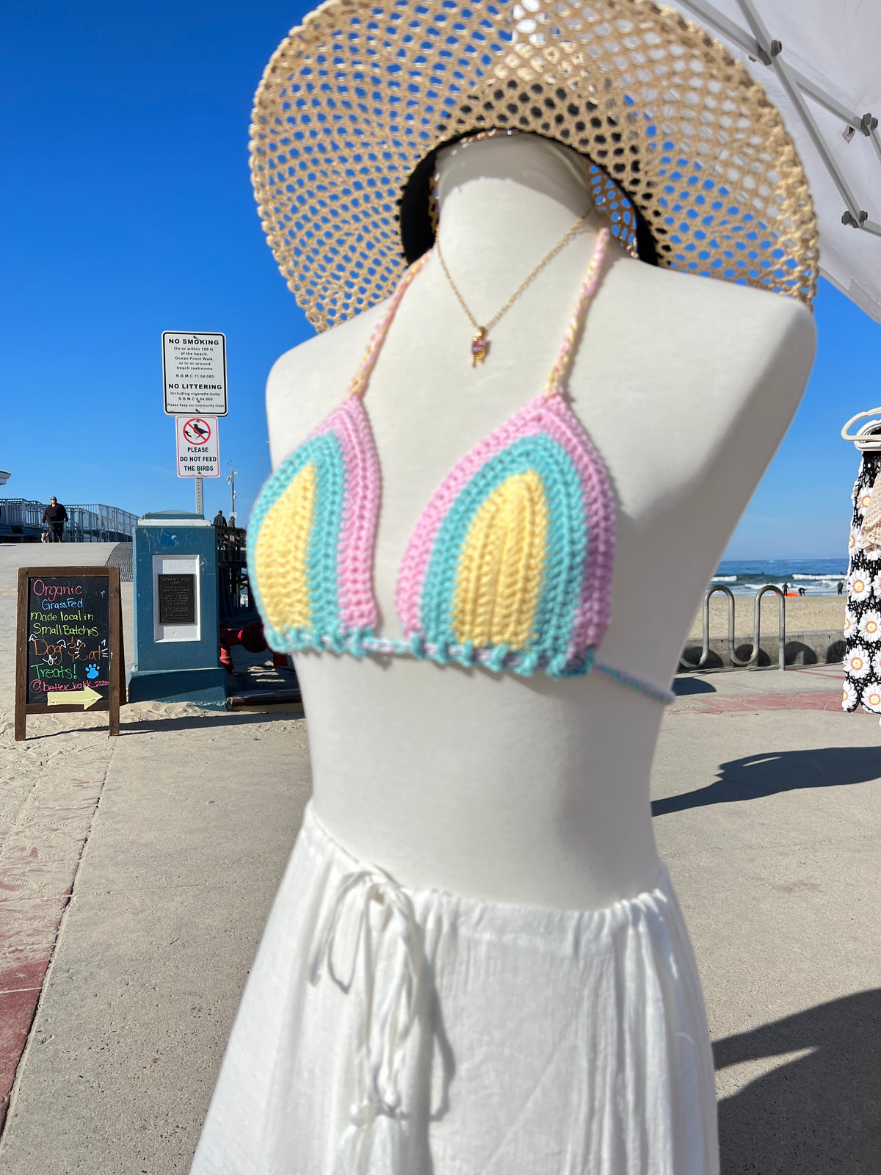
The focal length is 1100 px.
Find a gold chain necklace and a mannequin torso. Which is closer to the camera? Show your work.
Gold chain necklace: pixel (484, 330), depth ≈ 79.8 cm
Mannequin torso: pixel (672, 493), depth ≈ 72.2 cm
Compare the depths: 72.2 < 79.8
Answer: mannequin torso
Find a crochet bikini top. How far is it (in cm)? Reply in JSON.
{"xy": [459, 546], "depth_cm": 71.3}
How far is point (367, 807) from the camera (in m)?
0.76
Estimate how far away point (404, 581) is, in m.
0.72
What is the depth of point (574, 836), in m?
0.72
